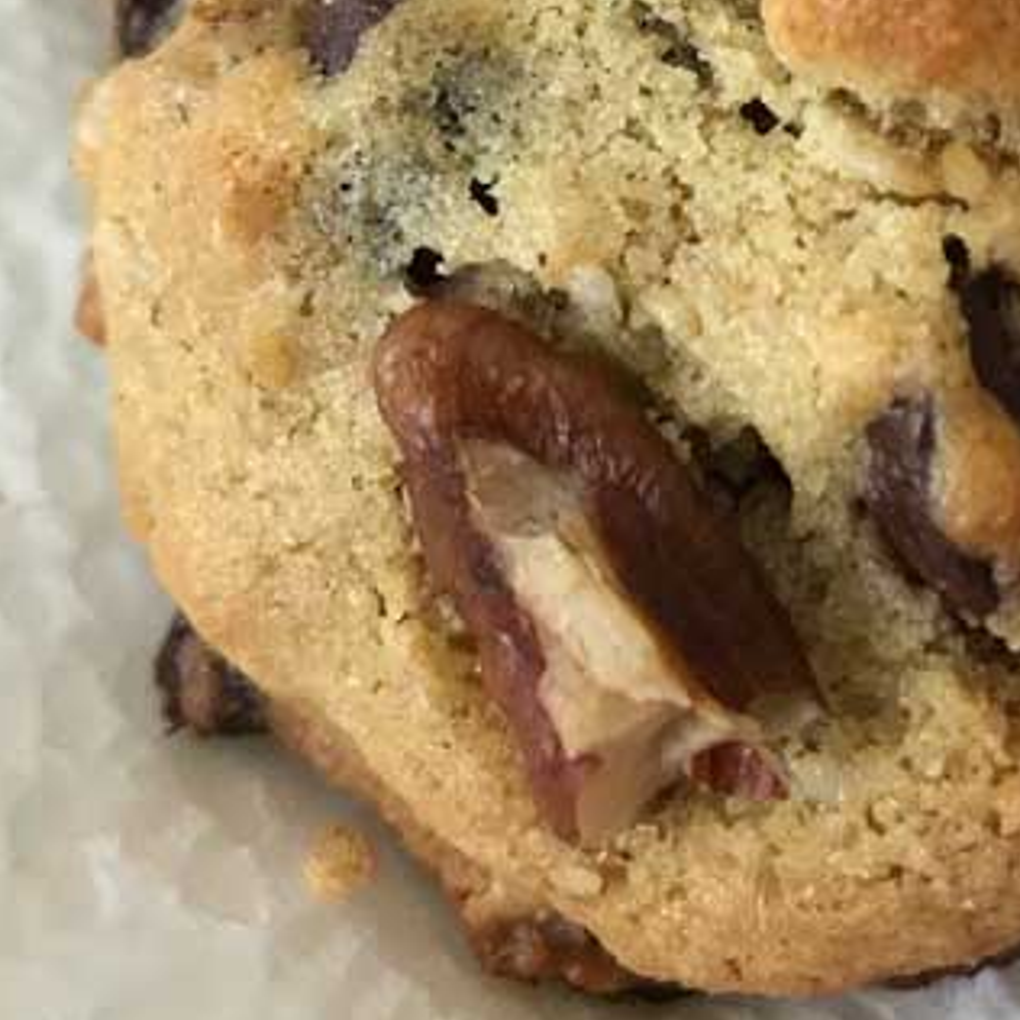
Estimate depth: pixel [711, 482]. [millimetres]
roughly 178 mm

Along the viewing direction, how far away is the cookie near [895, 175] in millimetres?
roughly 177 mm

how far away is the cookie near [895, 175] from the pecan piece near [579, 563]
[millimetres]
roughly 19 mm

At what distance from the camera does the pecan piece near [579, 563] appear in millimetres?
roughly 174 mm

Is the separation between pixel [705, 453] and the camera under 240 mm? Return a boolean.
true

